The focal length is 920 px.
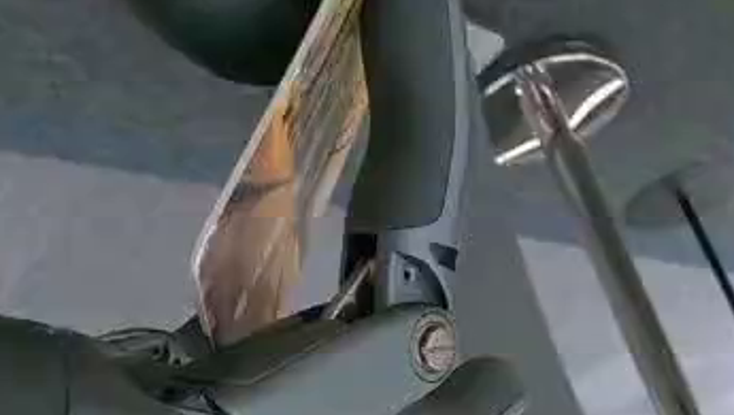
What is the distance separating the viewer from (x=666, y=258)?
2534 mm

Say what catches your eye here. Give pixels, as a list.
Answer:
- printed card (320, 94)

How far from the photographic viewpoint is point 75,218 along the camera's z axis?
1.696 metres

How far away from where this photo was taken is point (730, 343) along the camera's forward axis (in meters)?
3.267

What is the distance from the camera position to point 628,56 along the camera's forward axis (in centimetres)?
170.2

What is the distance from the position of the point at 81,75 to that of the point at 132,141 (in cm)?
18.9

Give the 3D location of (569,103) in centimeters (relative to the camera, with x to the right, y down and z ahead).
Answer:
(37.9, -19.9, 174.3)

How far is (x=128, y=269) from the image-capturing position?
6.179ft

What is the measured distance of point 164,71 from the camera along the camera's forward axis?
4.695 ft

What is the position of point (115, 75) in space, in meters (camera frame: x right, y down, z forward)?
(-0.391, -0.206, 1.410)

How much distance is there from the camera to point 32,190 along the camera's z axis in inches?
62.70

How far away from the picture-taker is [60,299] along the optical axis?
191.8cm
